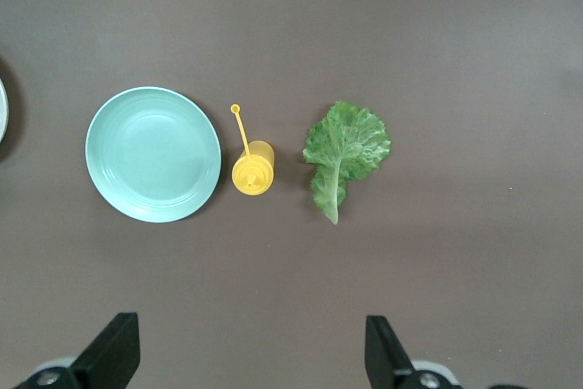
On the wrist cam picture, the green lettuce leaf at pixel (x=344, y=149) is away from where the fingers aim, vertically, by 2.5 inches up.
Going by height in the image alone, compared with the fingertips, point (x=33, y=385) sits lower.
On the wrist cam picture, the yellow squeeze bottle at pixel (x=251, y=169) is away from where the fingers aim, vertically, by 1.7 inches up.
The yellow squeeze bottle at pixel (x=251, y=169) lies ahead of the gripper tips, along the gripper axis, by 11.0 inches.
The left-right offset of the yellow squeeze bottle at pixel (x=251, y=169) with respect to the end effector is 0.8 inches left.
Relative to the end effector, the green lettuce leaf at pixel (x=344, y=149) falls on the right.
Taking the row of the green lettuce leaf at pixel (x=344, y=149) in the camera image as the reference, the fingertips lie below it.
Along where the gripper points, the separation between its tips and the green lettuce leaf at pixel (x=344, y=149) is 15.9 inches.
